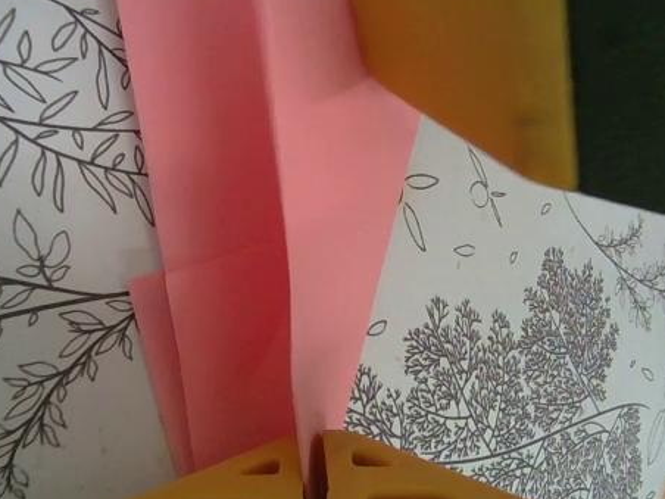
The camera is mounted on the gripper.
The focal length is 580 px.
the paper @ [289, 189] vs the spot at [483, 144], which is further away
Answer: The paper @ [289, 189].
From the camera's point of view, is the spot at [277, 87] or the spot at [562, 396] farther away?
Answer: The spot at [562, 396].
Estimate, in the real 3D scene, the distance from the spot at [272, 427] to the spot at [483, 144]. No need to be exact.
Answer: About 2 inches.
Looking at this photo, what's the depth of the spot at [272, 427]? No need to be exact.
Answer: About 4 inches.
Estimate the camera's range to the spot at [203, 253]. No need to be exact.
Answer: About 3 inches.
